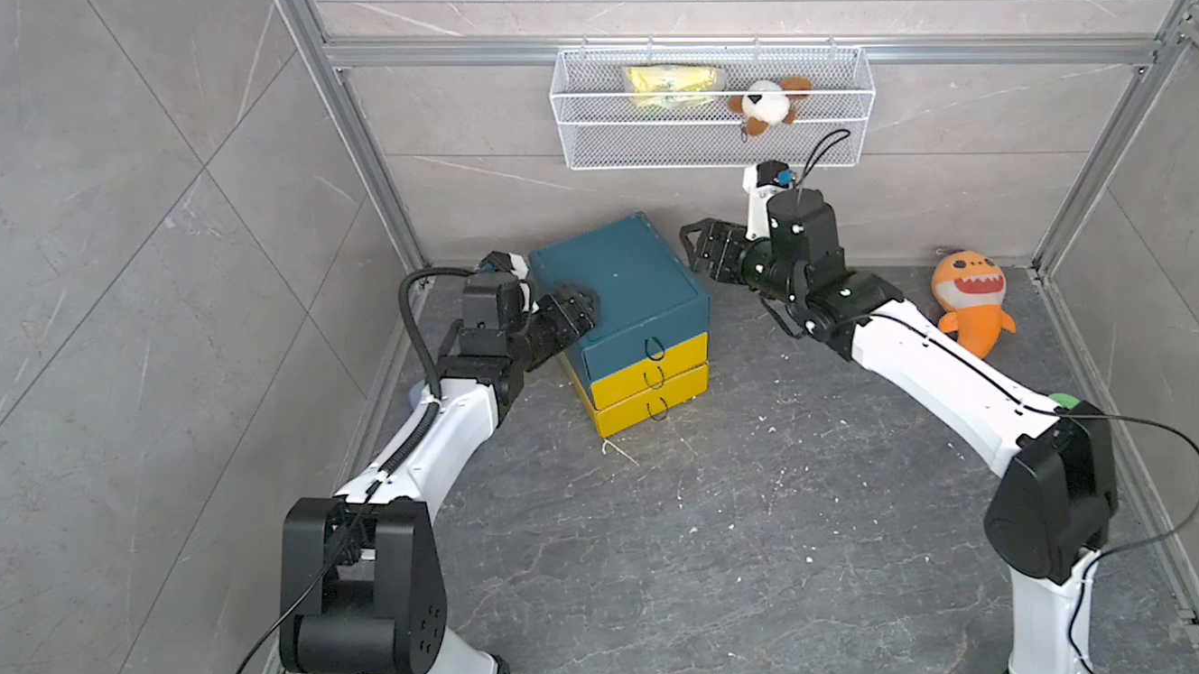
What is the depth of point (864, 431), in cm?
101.1
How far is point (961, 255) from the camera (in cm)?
113.9
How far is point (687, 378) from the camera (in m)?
0.984
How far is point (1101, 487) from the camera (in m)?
0.528
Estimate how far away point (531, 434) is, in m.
1.012
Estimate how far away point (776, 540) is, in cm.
89.9
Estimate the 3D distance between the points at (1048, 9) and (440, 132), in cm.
92.1
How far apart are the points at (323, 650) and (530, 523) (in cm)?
47.5
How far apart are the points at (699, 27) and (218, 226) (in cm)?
65.8
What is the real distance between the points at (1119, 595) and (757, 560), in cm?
47.0
